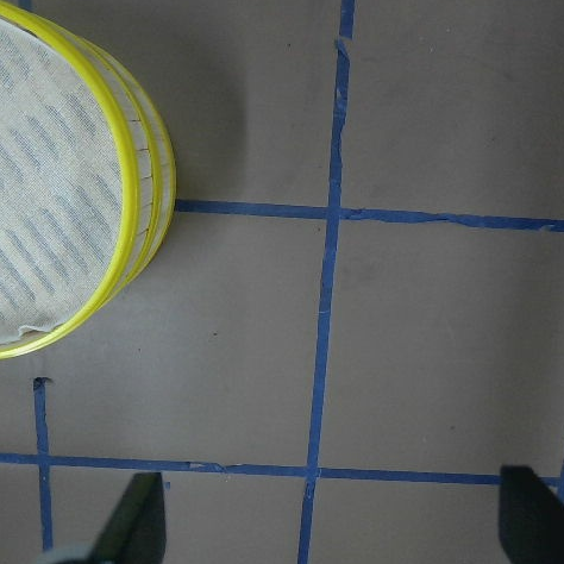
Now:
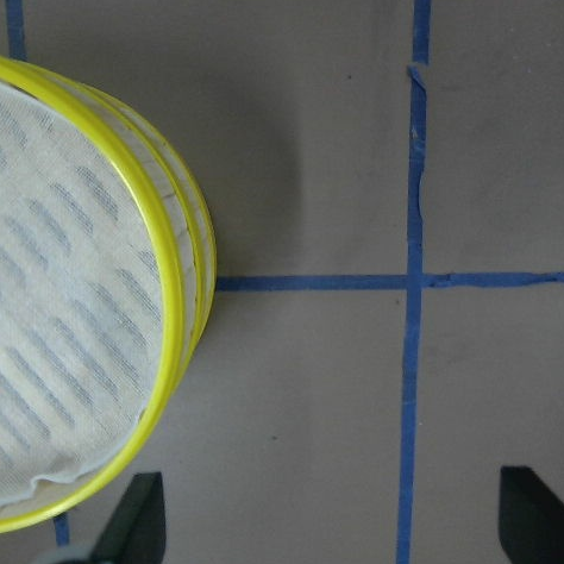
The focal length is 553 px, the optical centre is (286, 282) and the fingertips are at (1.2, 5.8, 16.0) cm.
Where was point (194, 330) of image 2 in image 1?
[149, 229]
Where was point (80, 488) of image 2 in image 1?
[53, 332]
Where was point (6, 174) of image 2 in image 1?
[13, 95]
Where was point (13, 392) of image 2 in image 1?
[8, 263]
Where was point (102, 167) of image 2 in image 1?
[85, 94]
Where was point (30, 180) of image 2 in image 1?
[30, 101]
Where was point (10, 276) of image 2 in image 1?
[11, 174]
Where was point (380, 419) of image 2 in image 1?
[301, 324]
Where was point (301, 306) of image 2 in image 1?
[242, 227]
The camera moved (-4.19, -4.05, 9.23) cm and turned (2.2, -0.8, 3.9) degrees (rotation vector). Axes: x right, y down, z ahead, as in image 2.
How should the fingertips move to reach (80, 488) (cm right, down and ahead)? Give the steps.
Match in image 1: (53, 332)
Lens distortion: small
Corrected for the turn = (53, 332) rotated by (-2.2, 0.8, -3.9) degrees = (66, 369)
Shift in y = 369 - 488 = -119 px
Pixels from centre = 369 - 282 = 87 px
Depth = (focal length × move down - pixels from centre × move ahead) / shift = (553 × (-4.05) - 87 × 9.23) / (-119) = (-2239.65 - 803.01) / (-119) = -3042.66 / (-119) = 25.6 cm
Right of the camera = (x - centre x) × depth / focal length = (80 - 286) × 25.6 / 553 = -9.5 cm
Down from the camera = (y - centre y) × depth / focal length = (488 - 282) × 25.6 / 553 = 9.5 cm
Offset = (right, down, depth) - fingertips = (-9.5, 9.5, 25.6) - (1.2, 5.8, 16.0) = (-10.7, 3.7, 9.6) cm
Between the fingers? no
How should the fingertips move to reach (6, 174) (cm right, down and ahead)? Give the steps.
Match in image 1: (13, 95)
Lens distortion: small
Corrected for the turn = (13, 95) rotated by (-2.2, 0.8, -3.9) degrees = (14, 138)
Shift in y = 138 - 174 = -36 px
Pixels from centre = 138 - 282 = -144 px
Depth = (focal length × move down - pixels from centre × move ahead) / shift = (553 × (-4.05) - (-144) × 9.23) / (-36) = (-2239.65 - (-1329.12)) / (-36) = -910.53 / (-36) = 25.3 cm
Right of the camera = (x - centre x) × depth / focal length = (6 - 286) × 25.3 / 553 = -12.8 cm
Down from the camera = (y - centre y) × depth / focal length = (174 - 282) × 25.3 / 553 = -4.9 cm
Offset = (right, down, depth) - fingertips = (-12.8, -4.9, 25.3) - (1.2, 5.8, 16.0) = (-14.0, -10.7, 9.3) cm
Between the fingers? no
